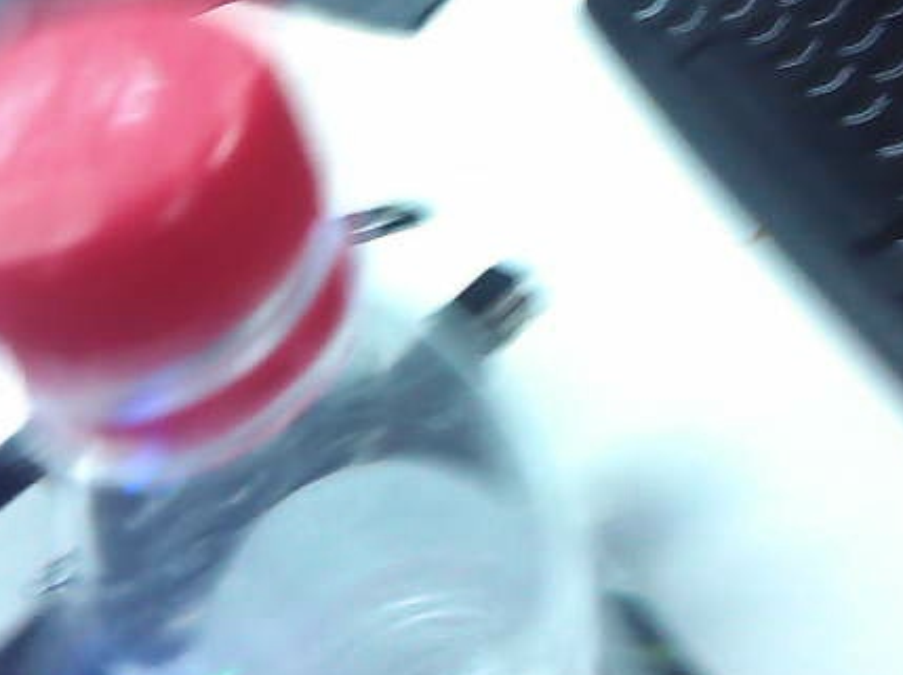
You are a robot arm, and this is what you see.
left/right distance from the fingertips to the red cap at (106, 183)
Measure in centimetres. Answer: 1.6 to the left
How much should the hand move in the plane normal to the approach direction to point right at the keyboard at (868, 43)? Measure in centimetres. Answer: 16.0 to the right, 4.3 down
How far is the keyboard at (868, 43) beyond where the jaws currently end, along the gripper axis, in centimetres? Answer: 27.2
